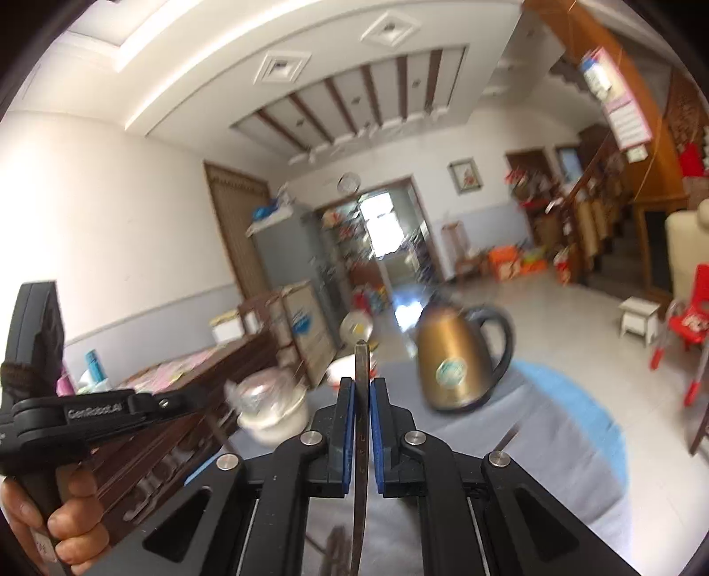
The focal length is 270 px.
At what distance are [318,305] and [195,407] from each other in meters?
2.74

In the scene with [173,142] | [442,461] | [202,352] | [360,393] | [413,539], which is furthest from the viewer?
[173,142]

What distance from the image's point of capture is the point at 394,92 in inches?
100.24

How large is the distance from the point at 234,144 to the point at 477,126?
401.4 centimetres

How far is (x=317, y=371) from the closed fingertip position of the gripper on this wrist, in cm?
230.4

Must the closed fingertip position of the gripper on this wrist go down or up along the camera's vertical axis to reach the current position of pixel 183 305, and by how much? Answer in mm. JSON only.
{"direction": "up", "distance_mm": 89}

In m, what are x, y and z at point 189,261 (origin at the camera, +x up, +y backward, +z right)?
(0.433, -1.965, -1.428)

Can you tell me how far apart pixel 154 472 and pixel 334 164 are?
4918 mm

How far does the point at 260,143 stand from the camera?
9.207 ft

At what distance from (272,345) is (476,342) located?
850mm

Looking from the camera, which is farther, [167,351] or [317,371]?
[317,371]

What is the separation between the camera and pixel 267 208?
2.91 m

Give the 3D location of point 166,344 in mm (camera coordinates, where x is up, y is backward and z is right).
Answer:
(-216, -1540, -1325)

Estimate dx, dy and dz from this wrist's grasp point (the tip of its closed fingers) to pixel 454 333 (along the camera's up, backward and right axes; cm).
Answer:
(-0.2, -34.5, 17.3)

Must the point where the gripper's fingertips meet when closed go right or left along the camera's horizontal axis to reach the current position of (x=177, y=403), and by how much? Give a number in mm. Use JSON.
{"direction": "left", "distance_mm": 125}

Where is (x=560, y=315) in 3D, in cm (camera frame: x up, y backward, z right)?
(-2.2, -193.1, 178.9)

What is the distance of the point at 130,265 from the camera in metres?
1.35

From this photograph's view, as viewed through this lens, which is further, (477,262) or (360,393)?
(477,262)

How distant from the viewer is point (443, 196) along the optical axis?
421.4 centimetres

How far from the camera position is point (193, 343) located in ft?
5.89

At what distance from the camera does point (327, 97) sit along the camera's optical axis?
2338mm

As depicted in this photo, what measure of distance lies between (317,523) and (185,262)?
222.3 centimetres

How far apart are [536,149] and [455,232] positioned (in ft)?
8.15

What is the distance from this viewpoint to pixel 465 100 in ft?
9.45

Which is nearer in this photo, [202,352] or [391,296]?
[202,352]

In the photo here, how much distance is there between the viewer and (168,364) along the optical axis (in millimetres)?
1101

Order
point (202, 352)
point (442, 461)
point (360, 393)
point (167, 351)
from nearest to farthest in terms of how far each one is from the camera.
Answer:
point (442, 461) → point (360, 393) → point (202, 352) → point (167, 351)
